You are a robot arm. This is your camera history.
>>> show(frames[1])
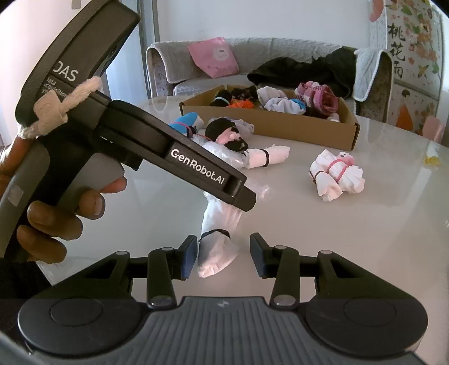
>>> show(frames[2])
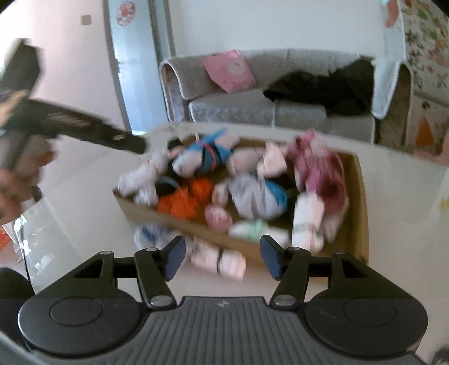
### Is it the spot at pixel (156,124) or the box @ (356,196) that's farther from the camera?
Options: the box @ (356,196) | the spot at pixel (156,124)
the spot at pixel (156,124)

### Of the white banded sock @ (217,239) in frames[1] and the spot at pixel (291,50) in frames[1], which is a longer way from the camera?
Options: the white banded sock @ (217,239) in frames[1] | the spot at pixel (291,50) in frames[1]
the spot at pixel (291,50) in frames[1]

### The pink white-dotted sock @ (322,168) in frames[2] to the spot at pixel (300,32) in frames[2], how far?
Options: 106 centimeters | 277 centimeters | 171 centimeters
171 centimeters

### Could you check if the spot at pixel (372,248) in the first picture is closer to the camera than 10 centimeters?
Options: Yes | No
No

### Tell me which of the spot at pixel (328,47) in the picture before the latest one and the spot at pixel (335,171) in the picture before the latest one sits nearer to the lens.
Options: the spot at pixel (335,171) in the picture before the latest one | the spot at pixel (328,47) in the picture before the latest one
the spot at pixel (335,171) in the picture before the latest one

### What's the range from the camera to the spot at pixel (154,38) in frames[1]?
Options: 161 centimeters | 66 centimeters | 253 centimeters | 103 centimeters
161 centimeters

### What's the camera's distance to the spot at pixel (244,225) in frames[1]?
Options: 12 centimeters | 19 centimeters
19 centimeters

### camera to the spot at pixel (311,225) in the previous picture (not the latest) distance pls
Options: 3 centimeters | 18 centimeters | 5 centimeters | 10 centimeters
18 centimeters

